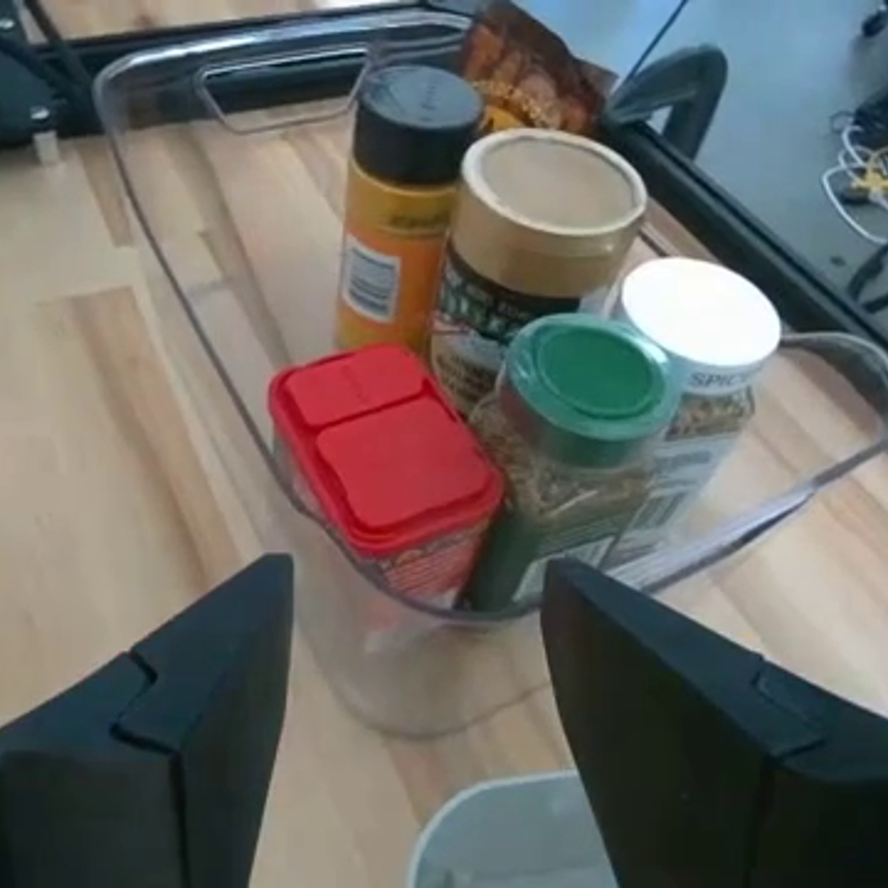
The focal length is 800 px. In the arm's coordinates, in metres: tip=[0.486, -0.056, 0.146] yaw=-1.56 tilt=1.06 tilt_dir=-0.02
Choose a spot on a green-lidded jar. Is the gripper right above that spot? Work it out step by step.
Green-lidded jar: pixel (571, 420)
Where the gripper would land: (362, 864)
Error right in the picture ~ 0.043 m
Error up in the picture ~ 0.074 m
Picture right, in the arm's axes = (cos(yaw), sin(yaw)) = (cos(-1.56), sin(-1.56)) = (0.011, -1.000)
Picture up, in the arm's axes = (-sin(yaw), cos(yaw)) = (1.000, 0.011)
Move = error right * picture right + error up * picture up = 0.043 * (0.011, -1.000) + 0.074 * (1.000, 0.011) = (0.074, -0.042) m
Target = tip + move = (0.486, -0.056) + (0.074, -0.042) = (0.560, -0.098) m
Distance to move = sqrt(0.074**2 + (-0.042)**2) = 0.085 m
Lined up (within 0.02 m)? 0.085 >= 0.02, so no
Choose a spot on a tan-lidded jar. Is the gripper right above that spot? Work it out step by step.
Tan-lidded jar: pixel (548, 213)
Where the gripper would land: (362, 864)
Error right in the picture ~ 0.047 m
Error up in the picture ~ 0.151 m
Picture right, in the arm's axes = (cos(yaw), sin(yaw)) = (cos(-1.56), sin(-1.56)) = (0.011, -1.000)
Picture up, in the arm's axes = (-sin(yaw), cos(yaw)) = (1.000, 0.011)
Move = error right * picture right + error up * picture up = 0.047 * (0.011, -1.000) + 0.151 * (1.000, 0.011) = (0.152, -0.045) m
Target = tip + move = (0.486, -0.056) + (0.152, -0.045) = (0.638, -0.101) m
Distance to move = sqrt(0.152**2 + (-0.045)**2) = 0.159 m
Lined up (within 0.02 m)? 0.159 >= 0.02, so no
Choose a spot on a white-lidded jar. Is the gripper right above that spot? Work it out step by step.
White-lidded jar: pixel (691, 304)
Where the gripper would land: (362, 864)
Error right in the picture ~ 0.084 m
Error up in the picture ~ 0.118 m
Picture right, in the arm's axes = (cos(yaw), sin(yaw)) = (cos(-1.56), sin(-1.56)) = (0.011, -1.000)
Picture up, in the arm's axes = (-sin(yaw), cos(yaw)) = (1.000, 0.011)
Move = error right * picture right + error up * picture up = 0.084 * (0.011, -1.000) + 0.118 * (1.000, 0.011) = (0.119, -0.083) m
Target = tip + move = (0.486, -0.056) + (0.119, -0.083) = (0.605, -0.139) m
Distance to move = sqrt(0.119**2 + (-0.083)**2) = 0.145 m
Lined up (within 0.02 m)? 0.145 >= 0.02, so no
